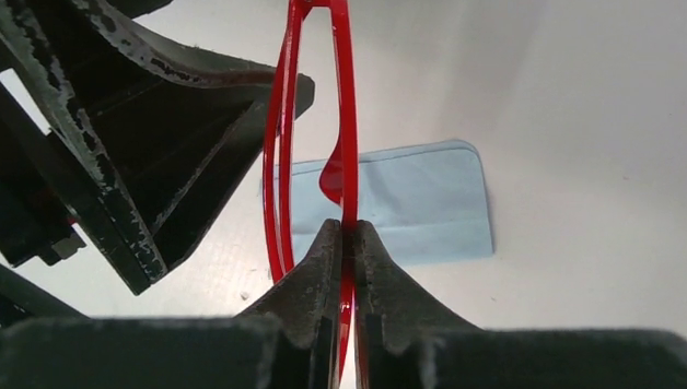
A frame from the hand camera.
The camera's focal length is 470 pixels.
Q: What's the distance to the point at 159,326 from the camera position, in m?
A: 0.035 m
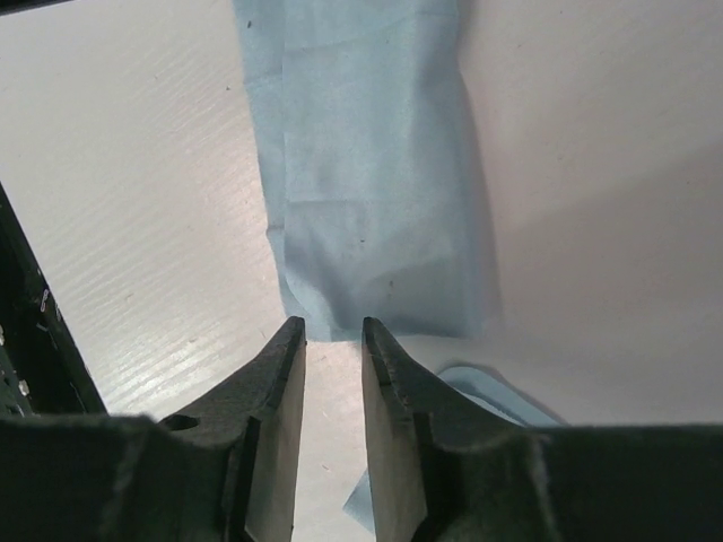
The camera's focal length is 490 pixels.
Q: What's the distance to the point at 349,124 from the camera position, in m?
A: 0.151 m
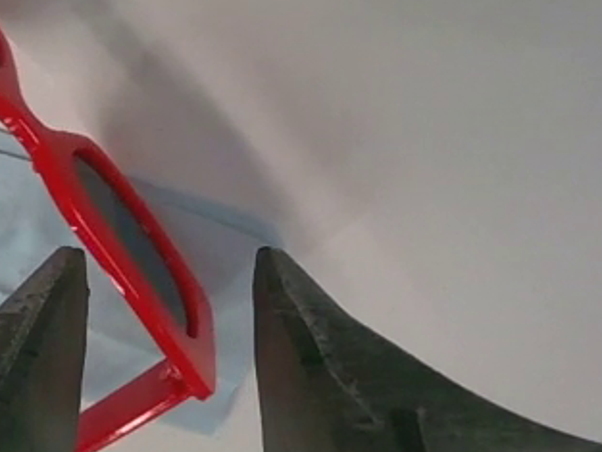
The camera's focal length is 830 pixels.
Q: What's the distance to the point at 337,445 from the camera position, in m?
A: 0.074 m
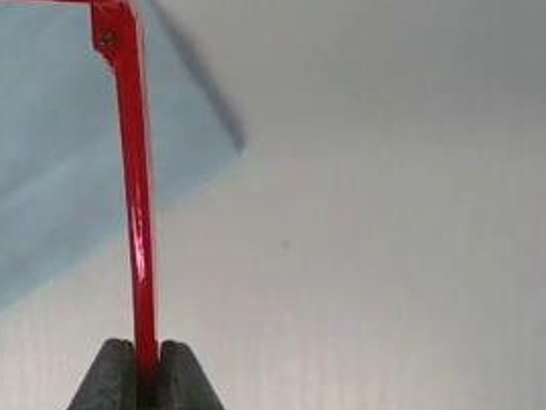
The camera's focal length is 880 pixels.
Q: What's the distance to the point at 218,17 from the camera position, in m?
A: 0.213 m
